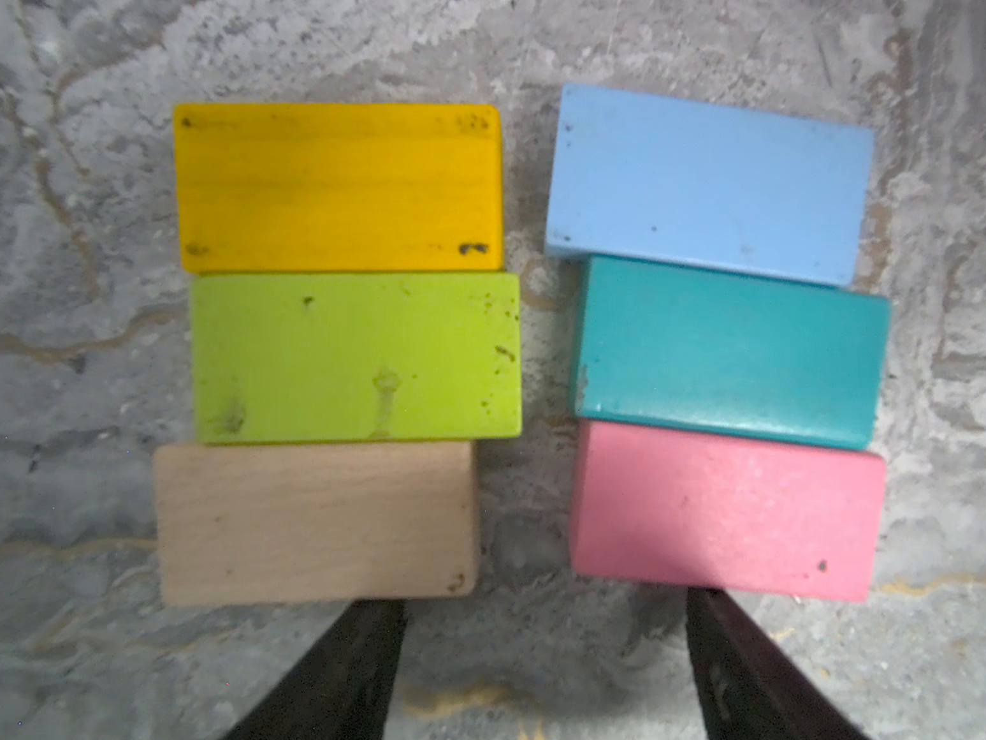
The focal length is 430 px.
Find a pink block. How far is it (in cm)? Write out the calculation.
Pixel: (693, 508)
Endpoints: (573, 495), (877, 531)
Size in the image = √((877 - 573)² + (531 - 495)²) = 306 px
Real size ≈ 6.1 cm
Distance from the camera = focal length × real size / size in the image = 430 × 6.1 / 306 = 8.6 cm
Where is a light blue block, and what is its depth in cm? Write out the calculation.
Pixel: (681, 182)
Endpoints: (553, 168), (863, 206)
Size in the image = √((863 - 553)² + (206 - 168)²) = 312 px
Real size ≈ 6.0 cm
Distance from the camera = focal length × real size / size in the image = 430 × 6.0 / 312 = 8.3 cm
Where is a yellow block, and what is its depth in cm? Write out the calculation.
Pixel: (311, 187)
Endpoints: (177, 189), (502, 185)
Size in the image = √((502 - 177)² + (189 - 185)²) = 325 px
Real size ≈ 5.9 cm
Distance from the camera = focal length × real size / size in the image = 430 × 5.9 / 325 = 7.8 cm
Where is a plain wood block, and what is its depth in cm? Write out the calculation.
Pixel: (285, 522)
Endpoints: (157, 526), (477, 514)
Size in the image = √((477 - 157)² + (526 - 514)²) = 320 px
Real size ≈ 5.9 cm
Distance from the camera = focal length × real size / size in the image = 430 × 5.9 / 320 = 7.9 cm
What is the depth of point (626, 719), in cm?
10.1
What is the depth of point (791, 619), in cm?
10.1
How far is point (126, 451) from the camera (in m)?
0.094
